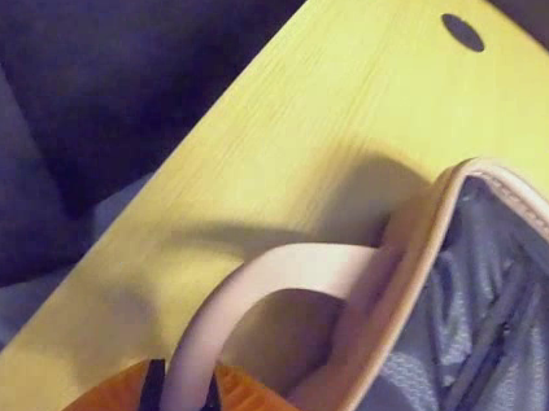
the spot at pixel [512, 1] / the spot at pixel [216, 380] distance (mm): 532
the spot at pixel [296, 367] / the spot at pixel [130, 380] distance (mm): 144
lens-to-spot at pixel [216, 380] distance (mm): 132
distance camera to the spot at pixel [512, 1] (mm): 390
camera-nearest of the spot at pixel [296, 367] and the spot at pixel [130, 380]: spot at pixel [130, 380]
